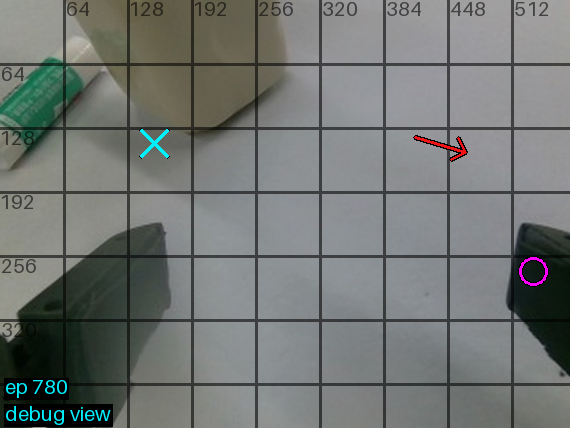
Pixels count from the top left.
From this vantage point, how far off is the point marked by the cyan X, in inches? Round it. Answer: 8 inches
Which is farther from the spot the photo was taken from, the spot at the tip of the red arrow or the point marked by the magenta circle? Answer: the spot at the tip of the red arrow
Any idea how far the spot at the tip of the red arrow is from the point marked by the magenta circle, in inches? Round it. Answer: 4 inches
